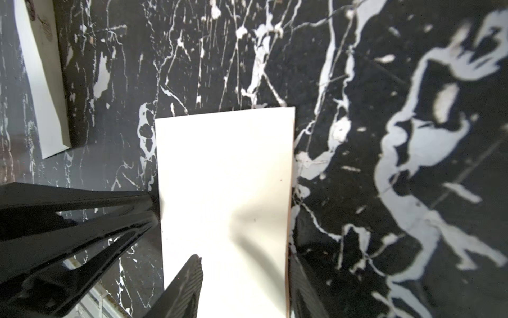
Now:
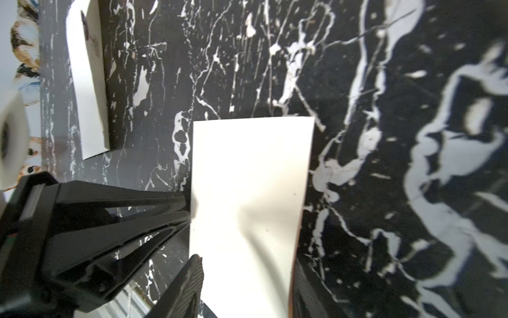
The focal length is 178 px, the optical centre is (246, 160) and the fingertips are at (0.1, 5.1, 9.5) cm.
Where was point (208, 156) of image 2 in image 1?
[175, 153]
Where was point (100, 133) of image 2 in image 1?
[57, 128]
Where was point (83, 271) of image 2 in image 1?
[18, 287]
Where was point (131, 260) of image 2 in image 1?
[88, 268]
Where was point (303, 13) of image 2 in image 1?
out of view
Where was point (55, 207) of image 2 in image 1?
out of view
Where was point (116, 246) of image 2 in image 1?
[63, 254]
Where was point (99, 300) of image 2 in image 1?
[47, 316]
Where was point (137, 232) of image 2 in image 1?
[90, 237]
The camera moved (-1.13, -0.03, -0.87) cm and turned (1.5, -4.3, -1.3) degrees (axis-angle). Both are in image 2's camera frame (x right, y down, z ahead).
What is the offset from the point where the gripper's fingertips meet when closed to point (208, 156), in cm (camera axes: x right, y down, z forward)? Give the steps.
In image 1: (175, 153)
Lens distortion: small
With the camera's turn undone = (175, 153) rotated by (-1.5, 4.3, 1.3) degrees = (190, 156)
Parallax in x = 190 - 208 = -18 px
Pixels from centre = 190 - 246 = -56 px
Depth = (focal length · move right - pixels from centre · move ahead) / parallax = (178 · (-1.13) - (-56) · (-0.87)) / (-18) = (-201.14 - 48.72) / (-18) = -249.86 / (-18) = 13.9 cm
Right of the camera = (x - centre x) · depth / focal length = (208 - 246) · 13.9 / 178 = -3.0 cm
Down from the camera = (y - centre y) · depth / focal length = (156 - 160) · 13.9 / 178 = -0.3 cm
From the fingertips = (right, down, depth) - fingertips = (-3.0, -0.3, 13.9) - (0.1, 5.1, 9.5) = (-3.1, -5.4, 4.4) cm
Between the fingers? no
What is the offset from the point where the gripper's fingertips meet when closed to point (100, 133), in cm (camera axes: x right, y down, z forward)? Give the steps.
In image 1: (57, 128)
Lens distortion: small
With the camera's turn undone = (57, 128) rotated by (-1.5, 4.3, 1.3) degrees = (85, 131)
Parallax in x = 85 - 100 = -15 px
Pixels from centre = 85 - 246 = -161 px
Depth = (focal length · move right - pixels from centre · move ahead) / parallax = (178 · (-1.13) - (-161) · (-0.87)) / (-15) = (-201.14 - 140.07) / (-15) = -341.21 / (-15) = 22.7 cm
Right of the camera ≈ -18.7 cm
Down from the camera ≈ -3.3 cm
From the fingertips = (right, down, depth) - fingertips = (-18.7, -3.3, 22.7) - (0.1, 5.1, 9.5) = (-18.8, -8.4, 13.2) cm
Between the fingers? no
